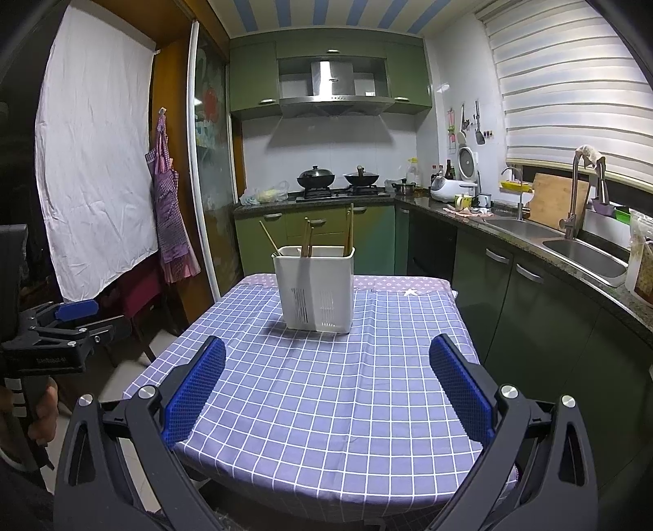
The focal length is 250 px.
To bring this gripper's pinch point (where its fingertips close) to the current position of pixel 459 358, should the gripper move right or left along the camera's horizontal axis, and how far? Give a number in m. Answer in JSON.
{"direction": "right", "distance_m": 0.053}

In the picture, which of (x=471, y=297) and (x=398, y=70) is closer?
(x=471, y=297)

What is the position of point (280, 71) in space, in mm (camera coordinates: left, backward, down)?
(419, -1805, -1873)

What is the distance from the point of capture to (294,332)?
49.7 cm

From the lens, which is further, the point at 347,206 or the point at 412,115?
the point at 412,115

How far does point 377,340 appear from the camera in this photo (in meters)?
0.453

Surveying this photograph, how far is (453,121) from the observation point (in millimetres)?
1633

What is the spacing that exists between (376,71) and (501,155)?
1.463 metres

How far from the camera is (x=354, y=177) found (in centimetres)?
200.2

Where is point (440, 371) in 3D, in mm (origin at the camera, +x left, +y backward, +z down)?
(-52, -97, 45)

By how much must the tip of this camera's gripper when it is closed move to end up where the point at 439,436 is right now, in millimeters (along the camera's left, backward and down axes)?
(-146, -117, 176)

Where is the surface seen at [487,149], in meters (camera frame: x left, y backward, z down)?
(-1.140, -1.341, -0.843)

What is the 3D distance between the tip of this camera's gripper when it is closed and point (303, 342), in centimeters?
35.0

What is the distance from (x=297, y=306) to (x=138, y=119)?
1438mm

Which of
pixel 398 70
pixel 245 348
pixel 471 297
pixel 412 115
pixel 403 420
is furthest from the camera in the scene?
pixel 412 115

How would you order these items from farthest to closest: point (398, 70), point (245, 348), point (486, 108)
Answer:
point (398, 70), point (486, 108), point (245, 348)

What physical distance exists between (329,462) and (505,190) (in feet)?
5.646

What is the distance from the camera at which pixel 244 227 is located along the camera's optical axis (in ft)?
6.236

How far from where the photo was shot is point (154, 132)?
1.089 m

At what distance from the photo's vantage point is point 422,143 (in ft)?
6.908

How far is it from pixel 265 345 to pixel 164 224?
1.183 m

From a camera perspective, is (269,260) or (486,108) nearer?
(486,108)

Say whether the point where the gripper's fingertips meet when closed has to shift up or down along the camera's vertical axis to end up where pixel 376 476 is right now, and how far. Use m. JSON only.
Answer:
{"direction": "down", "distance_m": 0.197}

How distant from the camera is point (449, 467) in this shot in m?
0.200

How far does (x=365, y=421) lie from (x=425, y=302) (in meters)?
0.357

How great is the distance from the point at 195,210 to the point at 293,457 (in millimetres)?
1345

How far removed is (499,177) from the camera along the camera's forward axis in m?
1.295
